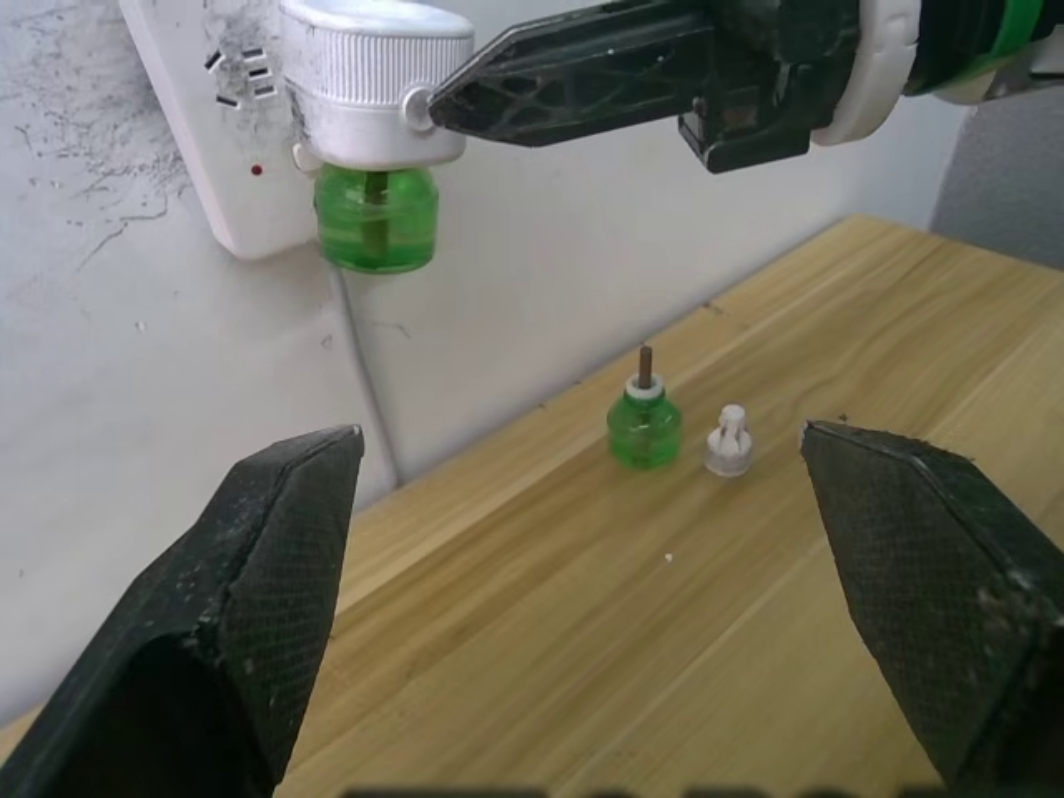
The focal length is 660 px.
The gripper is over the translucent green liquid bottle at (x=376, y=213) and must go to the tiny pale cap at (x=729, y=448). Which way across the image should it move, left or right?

right

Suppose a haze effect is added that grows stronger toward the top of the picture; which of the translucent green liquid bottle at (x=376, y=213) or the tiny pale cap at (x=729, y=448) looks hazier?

the translucent green liquid bottle

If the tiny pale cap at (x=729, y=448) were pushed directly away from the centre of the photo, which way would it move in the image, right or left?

right

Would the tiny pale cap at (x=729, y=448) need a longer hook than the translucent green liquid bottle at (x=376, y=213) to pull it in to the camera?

yes

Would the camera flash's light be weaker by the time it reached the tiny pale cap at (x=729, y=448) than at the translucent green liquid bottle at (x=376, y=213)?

yes

